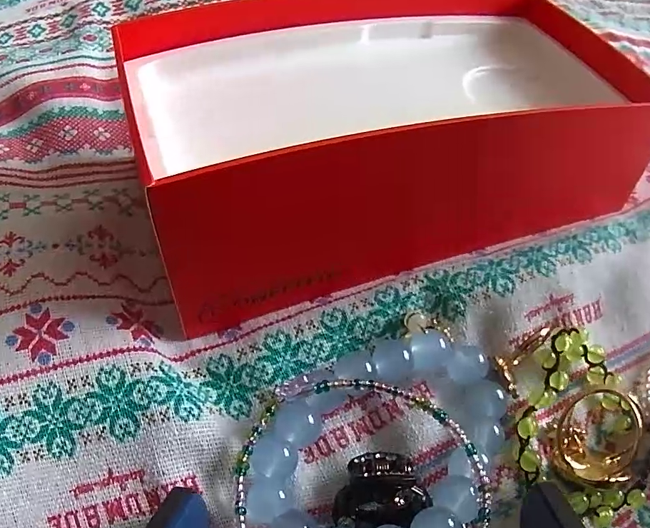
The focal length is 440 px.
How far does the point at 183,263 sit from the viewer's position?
0.12 m

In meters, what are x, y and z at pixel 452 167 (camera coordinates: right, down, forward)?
(0.033, -0.026, 0.135)

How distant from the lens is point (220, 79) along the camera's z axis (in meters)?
0.17

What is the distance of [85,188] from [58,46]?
9.7 centimetres

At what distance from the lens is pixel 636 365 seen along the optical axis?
0.15m

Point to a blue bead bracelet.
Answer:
[379, 452]

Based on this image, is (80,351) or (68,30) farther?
(68,30)

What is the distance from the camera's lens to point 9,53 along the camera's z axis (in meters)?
0.21

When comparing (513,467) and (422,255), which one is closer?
(513,467)

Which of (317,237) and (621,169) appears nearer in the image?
(317,237)

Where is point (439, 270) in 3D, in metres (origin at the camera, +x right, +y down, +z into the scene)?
(0.035, 0.002, 0.160)

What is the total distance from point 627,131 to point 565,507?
0.13 m

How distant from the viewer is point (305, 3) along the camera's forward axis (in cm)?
17.8

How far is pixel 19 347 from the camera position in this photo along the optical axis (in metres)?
0.12

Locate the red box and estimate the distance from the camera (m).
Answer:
[404,152], 0.125 m

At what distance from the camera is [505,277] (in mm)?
158

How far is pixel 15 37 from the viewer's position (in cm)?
22.3

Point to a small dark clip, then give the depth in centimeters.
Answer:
(379,498), 11.1 centimeters

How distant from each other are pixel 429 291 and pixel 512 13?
0.472ft

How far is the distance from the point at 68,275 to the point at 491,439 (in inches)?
5.05
